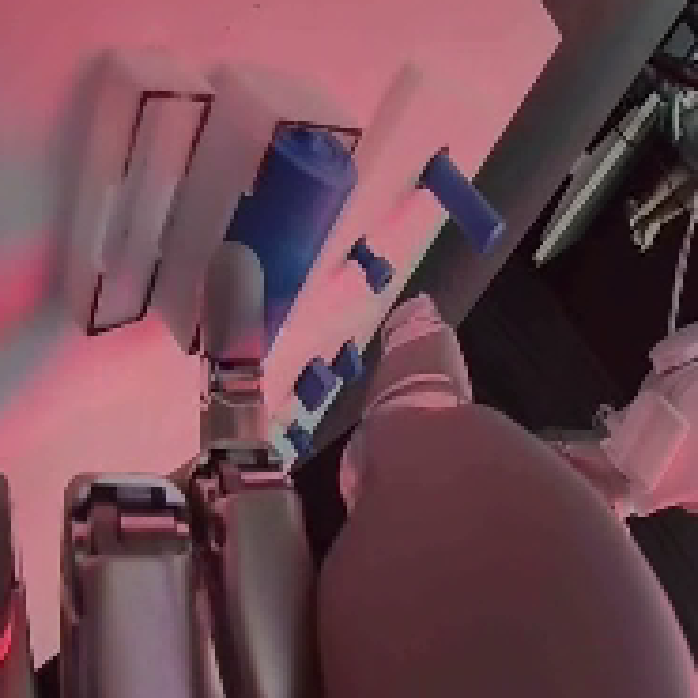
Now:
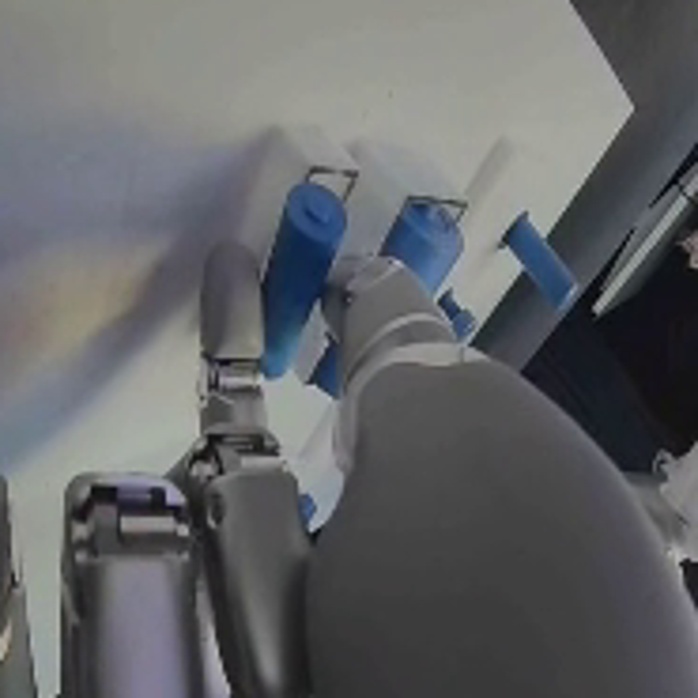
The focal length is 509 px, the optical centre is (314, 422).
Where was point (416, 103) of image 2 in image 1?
[294, 19]
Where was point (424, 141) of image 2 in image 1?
[309, 65]
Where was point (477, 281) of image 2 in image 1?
[393, 226]
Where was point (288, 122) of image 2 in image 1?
[126, 43]
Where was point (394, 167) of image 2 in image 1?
[266, 92]
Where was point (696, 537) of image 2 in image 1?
[641, 494]
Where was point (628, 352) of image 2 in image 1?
[569, 297]
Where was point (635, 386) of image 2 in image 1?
[577, 332]
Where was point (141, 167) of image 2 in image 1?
out of view
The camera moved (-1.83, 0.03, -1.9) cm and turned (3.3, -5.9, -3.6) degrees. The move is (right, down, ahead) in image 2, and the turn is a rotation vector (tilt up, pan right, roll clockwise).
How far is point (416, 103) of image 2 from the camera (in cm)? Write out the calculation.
In image 1: (294, 19)
Lens distortion: too large to triangulate
Depth by eye ~ 13.7 cm
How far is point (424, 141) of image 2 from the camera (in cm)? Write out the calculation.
In image 1: (309, 65)
Lens distortion: too large to triangulate
Depth by eye ~ 15.2 cm
